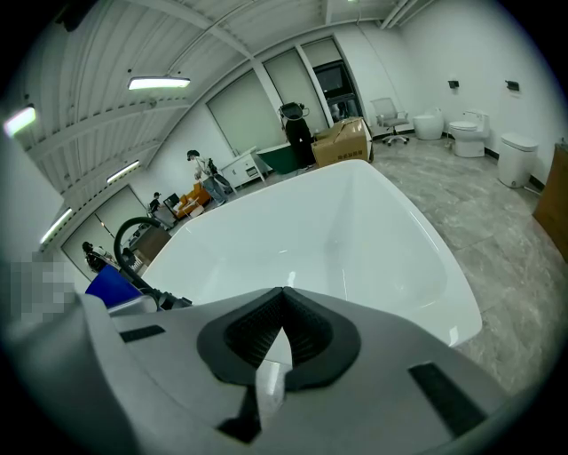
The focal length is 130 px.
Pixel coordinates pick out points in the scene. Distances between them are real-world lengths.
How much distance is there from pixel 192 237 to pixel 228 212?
0.48m

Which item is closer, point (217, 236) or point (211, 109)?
point (217, 236)

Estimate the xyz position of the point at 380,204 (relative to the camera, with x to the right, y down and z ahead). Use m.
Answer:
(0.283, -0.066, 0.350)

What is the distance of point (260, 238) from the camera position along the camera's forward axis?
2.980ft

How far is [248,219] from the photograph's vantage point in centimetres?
85.5

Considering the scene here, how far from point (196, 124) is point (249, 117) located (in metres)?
1.61

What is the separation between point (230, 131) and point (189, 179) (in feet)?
7.46

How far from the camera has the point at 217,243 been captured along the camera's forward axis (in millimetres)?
1041

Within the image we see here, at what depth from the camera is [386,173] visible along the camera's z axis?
130.6cm

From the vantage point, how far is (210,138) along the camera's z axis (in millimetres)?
3019

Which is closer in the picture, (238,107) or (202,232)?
(202,232)

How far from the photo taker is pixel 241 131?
9.689 ft

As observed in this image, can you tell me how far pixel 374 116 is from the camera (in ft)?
6.79

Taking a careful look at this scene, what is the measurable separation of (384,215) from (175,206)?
6.17 meters

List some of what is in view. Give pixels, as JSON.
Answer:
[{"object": "blue cap", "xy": [112, 285]}]

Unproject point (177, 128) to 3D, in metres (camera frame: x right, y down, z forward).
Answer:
(-3.256, -2.991, 2.881)

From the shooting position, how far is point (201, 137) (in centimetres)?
302.0

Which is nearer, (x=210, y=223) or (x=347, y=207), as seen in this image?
(x=347, y=207)
